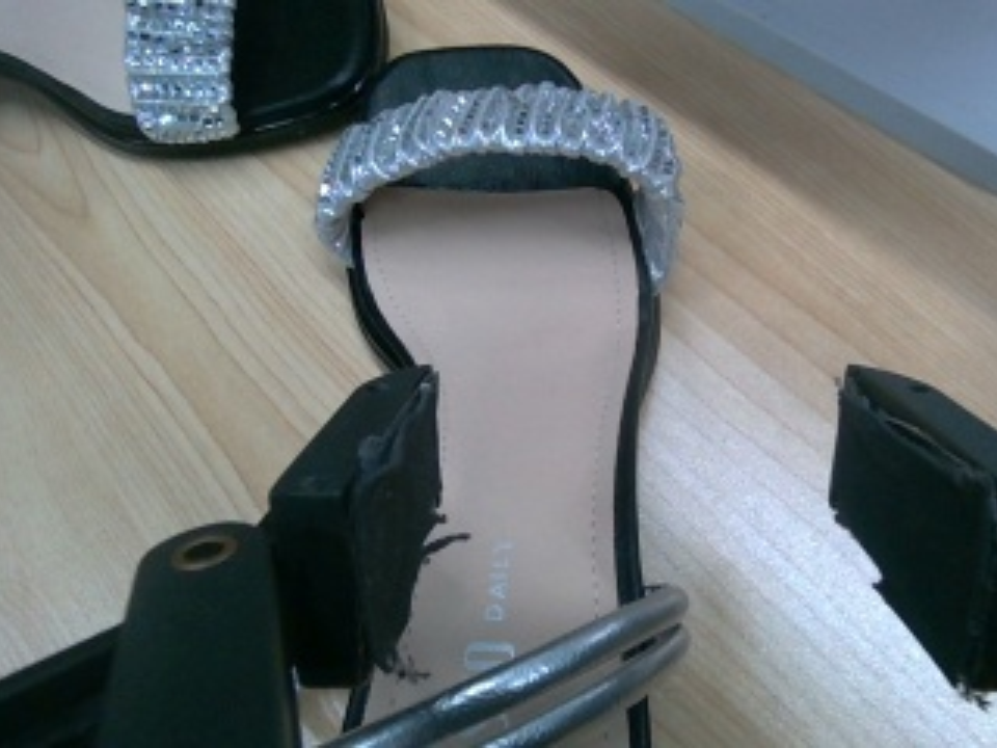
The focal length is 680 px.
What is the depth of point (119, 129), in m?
0.22
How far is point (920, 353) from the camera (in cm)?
18.2
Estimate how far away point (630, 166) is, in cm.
15.9
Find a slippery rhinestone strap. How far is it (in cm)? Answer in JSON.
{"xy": [188, 107], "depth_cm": 20.8}
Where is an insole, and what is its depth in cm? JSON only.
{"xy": [503, 272], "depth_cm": 18.5}
